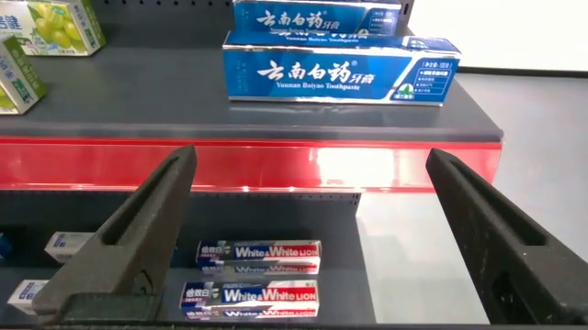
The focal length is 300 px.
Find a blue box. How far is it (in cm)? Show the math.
Pixel: (335, 68)
Opposite edges: (225, 65), (455, 71)
Size in the image = √((455 - 225)² + (71 - 65)²) = 230 px
Physical size ≈ 18.1 cm
Distance = focal length · physical size / size in the image = 300 · 18.1 / 230 = 23.6 cm
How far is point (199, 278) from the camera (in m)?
0.549
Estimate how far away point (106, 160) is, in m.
0.224
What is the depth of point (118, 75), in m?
0.281
